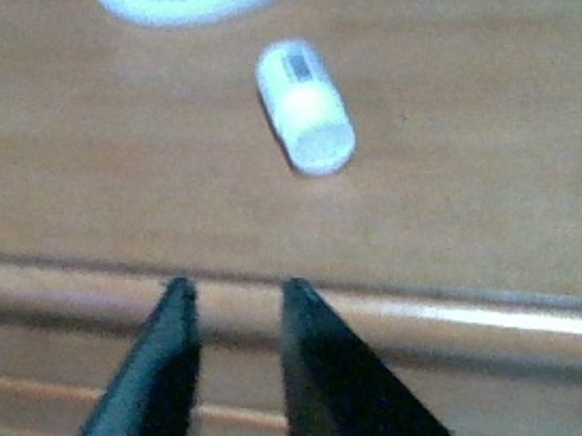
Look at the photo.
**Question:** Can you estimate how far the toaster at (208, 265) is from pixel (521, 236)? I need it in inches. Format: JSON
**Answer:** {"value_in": null}

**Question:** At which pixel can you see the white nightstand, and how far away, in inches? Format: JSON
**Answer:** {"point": null, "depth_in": null}

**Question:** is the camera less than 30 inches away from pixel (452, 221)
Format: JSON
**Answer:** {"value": true}

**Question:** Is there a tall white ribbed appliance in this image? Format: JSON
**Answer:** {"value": false}

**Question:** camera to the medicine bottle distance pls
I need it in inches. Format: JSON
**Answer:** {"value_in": 14.4}

